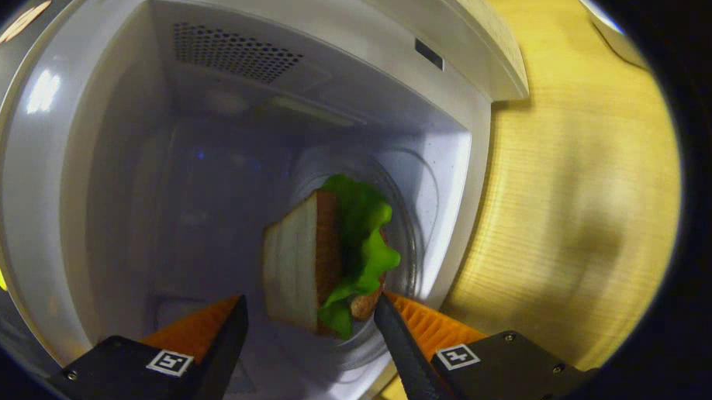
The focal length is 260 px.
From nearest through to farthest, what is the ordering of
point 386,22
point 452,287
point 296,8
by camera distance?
point 296,8 < point 386,22 < point 452,287

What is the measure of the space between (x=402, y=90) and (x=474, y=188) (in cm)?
8.2

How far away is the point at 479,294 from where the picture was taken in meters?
0.152

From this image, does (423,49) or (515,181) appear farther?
(515,181)

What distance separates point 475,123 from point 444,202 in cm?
5.4

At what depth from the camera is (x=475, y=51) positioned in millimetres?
88

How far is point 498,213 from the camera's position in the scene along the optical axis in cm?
15.5

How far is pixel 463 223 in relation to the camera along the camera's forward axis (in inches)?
5.49

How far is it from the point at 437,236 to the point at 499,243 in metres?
0.055

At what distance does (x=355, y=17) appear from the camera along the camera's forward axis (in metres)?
0.063

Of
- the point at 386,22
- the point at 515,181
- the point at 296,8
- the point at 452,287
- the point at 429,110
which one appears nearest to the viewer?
the point at 296,8

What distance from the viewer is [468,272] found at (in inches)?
6.46

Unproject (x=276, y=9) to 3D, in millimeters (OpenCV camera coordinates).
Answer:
(-18, -61, 47)

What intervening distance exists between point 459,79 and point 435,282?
0.130 metres

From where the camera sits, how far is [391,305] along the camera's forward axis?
0.127 m

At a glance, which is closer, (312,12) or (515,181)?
(312,12)

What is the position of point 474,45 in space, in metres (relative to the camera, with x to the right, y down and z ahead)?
(0.060, -0.078, 0.083)

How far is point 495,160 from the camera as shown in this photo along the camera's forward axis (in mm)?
157

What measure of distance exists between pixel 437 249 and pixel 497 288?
6.4 cm

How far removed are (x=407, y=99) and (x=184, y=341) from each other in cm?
15.1

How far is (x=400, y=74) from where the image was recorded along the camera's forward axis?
0.081 meters

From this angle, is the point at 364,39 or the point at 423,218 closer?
the point at 364,39

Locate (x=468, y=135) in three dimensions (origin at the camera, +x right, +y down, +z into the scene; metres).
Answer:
(0.063, -0.039, 0.122)
